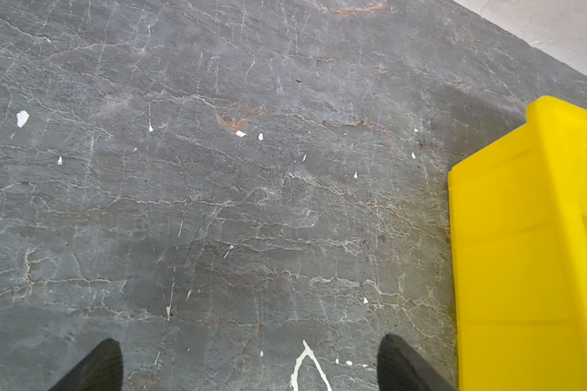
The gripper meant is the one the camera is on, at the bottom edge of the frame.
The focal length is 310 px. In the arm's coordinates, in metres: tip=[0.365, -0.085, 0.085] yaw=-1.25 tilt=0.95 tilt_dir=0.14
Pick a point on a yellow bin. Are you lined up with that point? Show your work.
Yellow bin: at (570, 173)
Where the gripper would land, going straight down: (214, 360)
Gap right in the picture: about 0.172 m
Gap up in the picture: about 0.081 m
Picture right, in the arm's axes = (cos(yaw), sin(yaw)) = (cos(-1.25), sin(-1.25)) = (0.315, -0.949)
Picture up, in the arm's axes = (-sin(yaw), cos(yaw)) = (0.949, 0.315)
Move = gap right * picture right + gap up * picture up = 0.172 * (0.315, -0.949) + 0.081 * (0.949, 0.315) = (0.131, -0.138) m
New position = tip + move = (0.365, -0.085) + (0.131, -0.138) = (0.496, -0.223) m
Length of the move = sqrt(0.131^2 + (-0.138)^2) = 0.190 m
Lined up (within 0.02 m)? 0.190 >= 0.02, so no
